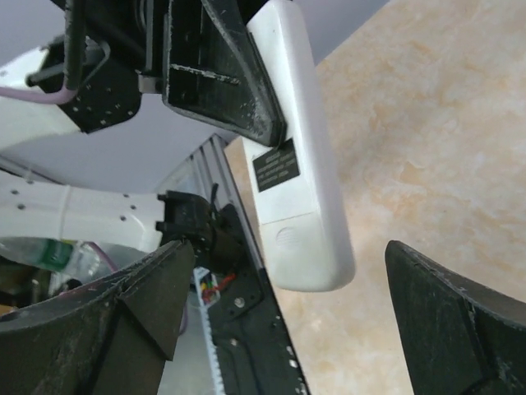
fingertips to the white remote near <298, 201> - 0.022 meters
